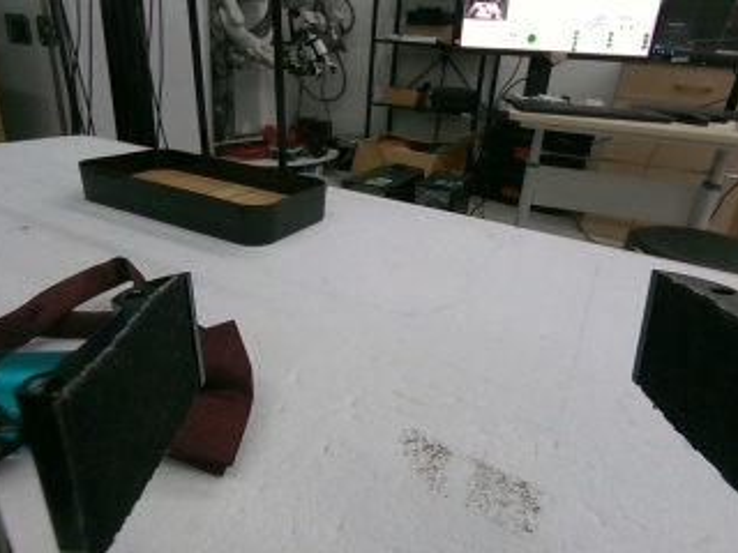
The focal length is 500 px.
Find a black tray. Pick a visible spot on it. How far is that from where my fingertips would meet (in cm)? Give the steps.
Where the fingertips would meet: pixel (404, 304), depth ≈ 11.2 cm
Black tray: pixel (254, 224), depth ≈ 34.9 cm
Ahead = object depth - fingertip depth = 34.9 - 11.2 = 23.7 cm
Right of the fingertips ≈ -8.5 cm
Down from the fingertips ≈ -4.2 cm
Distance = sqrt(ahead^2 + right^2 + down^2) = sqrt(23.7^2 + (-8.5)^2 + (-4.2)^2) = 25.5 cm
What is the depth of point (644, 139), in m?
1.28
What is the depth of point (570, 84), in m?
2.84
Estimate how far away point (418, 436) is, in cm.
19.1
